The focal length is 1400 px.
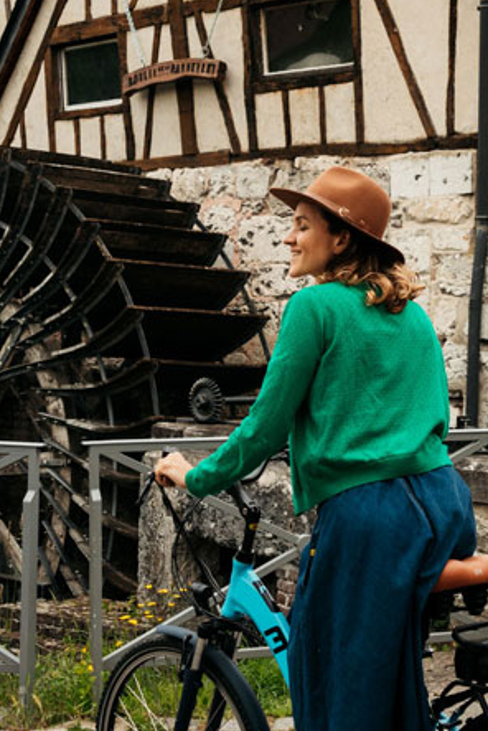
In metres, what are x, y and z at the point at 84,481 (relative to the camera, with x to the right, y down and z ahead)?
(-1.05, 0.76, 9.36)

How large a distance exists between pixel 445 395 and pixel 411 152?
6891mm

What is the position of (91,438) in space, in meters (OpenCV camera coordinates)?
(-0.97, 0.46, 9.01)

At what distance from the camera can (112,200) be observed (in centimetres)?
986

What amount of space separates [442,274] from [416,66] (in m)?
1.46

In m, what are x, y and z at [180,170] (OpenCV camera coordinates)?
(-0.50, -1.55, 11.07)

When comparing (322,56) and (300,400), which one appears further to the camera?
(322,56)

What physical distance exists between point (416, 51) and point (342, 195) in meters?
6.96

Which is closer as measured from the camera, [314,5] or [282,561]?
[282,561]

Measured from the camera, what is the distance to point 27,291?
9590 millimetres

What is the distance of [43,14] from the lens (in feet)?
40.0

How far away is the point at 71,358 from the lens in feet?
30.1

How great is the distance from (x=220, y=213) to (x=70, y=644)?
4961 mm

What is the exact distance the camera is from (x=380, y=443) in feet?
8.72

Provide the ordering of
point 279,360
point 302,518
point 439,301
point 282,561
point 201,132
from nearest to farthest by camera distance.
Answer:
point 279,360 < point 282,561 < point 302,518 < point 439,301 < point 201,132

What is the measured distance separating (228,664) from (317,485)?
0.69 metres

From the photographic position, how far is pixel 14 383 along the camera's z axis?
996 cm

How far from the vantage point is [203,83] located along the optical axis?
1089 centimetres

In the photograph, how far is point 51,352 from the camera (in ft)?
30.9

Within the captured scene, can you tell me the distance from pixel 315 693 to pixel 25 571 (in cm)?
243

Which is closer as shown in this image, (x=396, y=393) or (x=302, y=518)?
(x=396, y=393)

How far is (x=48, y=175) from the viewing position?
9832 millimetres

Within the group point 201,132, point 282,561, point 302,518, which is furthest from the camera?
point 201,132
